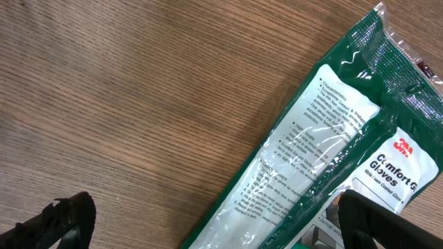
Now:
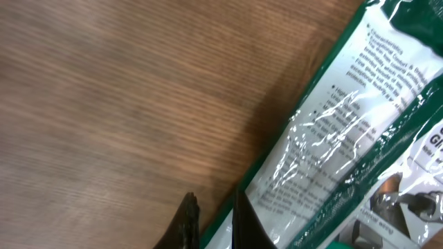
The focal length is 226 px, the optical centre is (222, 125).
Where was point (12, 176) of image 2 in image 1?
[48, 179]
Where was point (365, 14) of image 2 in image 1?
[319, 71]
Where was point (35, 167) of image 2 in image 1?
[66, 172]
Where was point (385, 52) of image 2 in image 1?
[332, 99]
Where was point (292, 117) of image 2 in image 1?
[263, 144]
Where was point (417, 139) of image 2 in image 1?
[360, 164]
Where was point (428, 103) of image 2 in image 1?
[367, 137]
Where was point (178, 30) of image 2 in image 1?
[180, 76]
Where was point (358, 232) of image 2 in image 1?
[317, 237]
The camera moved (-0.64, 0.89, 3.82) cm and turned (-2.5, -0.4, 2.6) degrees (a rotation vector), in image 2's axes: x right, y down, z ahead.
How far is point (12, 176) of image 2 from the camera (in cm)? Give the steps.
Match in image 1: (48, 179)
Lens distortion: small
Corrected for the turn = (48, 179) rotated by (2.5, 0.4, -2.6) degrees = (55, 176)
Parallax in x = 55 - 12 = 43 px
Pixels from centre = 55 - 222 = -167 px
Depth = (focal length * move right - pixels from centre * move ahead) / parallax = (226 * (-0.64) - (-167) * 3.82) / 43 = (-144.64 - (-637.94)) / 43 = 493.3 / 43 = 11.5 cm
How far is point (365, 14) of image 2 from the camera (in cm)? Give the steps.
Match in image 1: (319, 71)
Lens distortion: small
Corrected for the turn = (319, 71) rotated by (2.5, 0.4, -2.6) degrees = (319, 56)
Parallax in x = 319 - 365 = -46 px
Pixels from centre = 319 - 222 = 97 px
Depth = (focal length * move right - pixels from centre * move ahead) / parallax = (226 * (-0.64) - 97 * 3.82) / (-46) = (-144.64 - 370.54) / (-46) = -515.18 / (-46) = 11.2 cm
